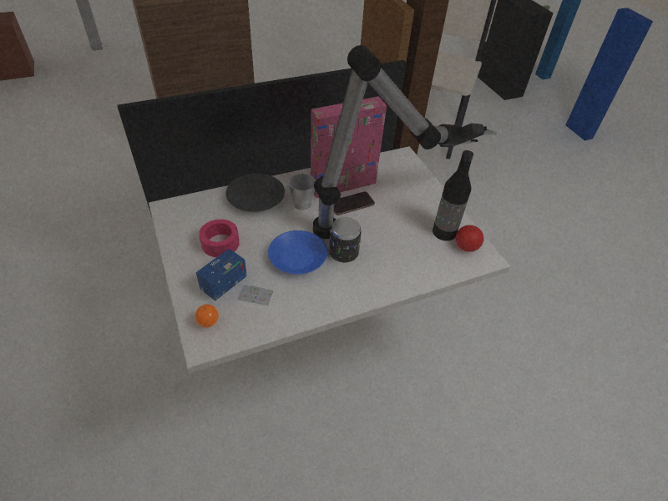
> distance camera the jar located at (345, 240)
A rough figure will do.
1.4 metres
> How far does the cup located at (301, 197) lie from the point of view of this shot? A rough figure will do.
1.5 metres
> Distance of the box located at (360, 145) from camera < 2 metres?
Yes
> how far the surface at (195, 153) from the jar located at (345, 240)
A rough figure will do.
0.7 metres
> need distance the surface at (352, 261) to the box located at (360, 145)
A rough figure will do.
0.4 metres
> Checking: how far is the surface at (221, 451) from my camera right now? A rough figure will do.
1.8 metres
